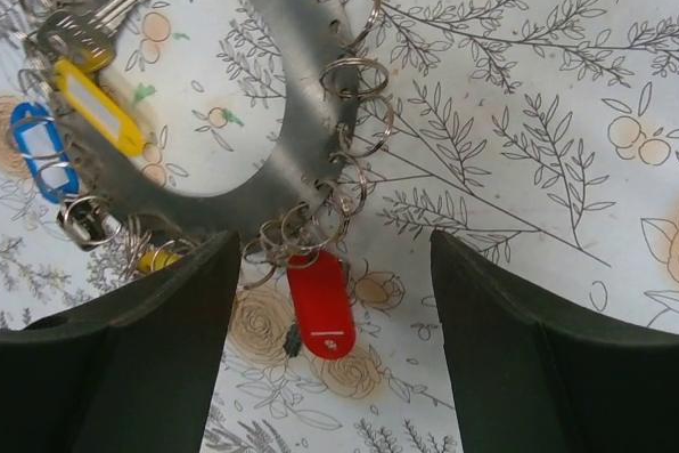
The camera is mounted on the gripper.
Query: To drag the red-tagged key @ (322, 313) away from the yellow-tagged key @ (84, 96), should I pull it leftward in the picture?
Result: no
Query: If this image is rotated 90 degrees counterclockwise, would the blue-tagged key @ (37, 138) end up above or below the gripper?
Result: below
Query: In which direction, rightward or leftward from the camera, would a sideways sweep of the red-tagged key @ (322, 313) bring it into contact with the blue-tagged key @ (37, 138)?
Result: leftward
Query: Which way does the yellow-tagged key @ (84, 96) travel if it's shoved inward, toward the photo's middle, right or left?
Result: right
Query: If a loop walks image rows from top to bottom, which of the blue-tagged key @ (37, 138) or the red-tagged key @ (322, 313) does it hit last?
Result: the red-tagged key
